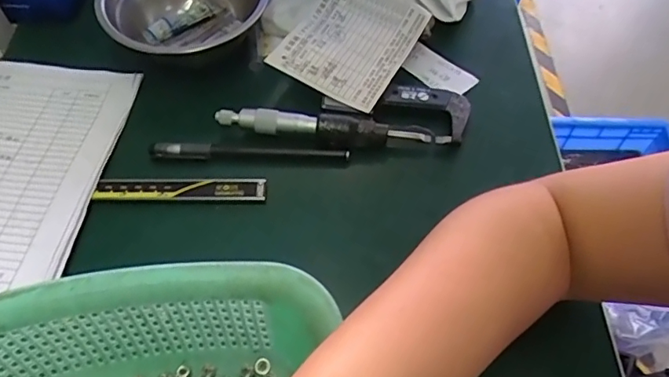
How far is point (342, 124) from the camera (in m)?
0.37
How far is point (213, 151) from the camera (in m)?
0.37
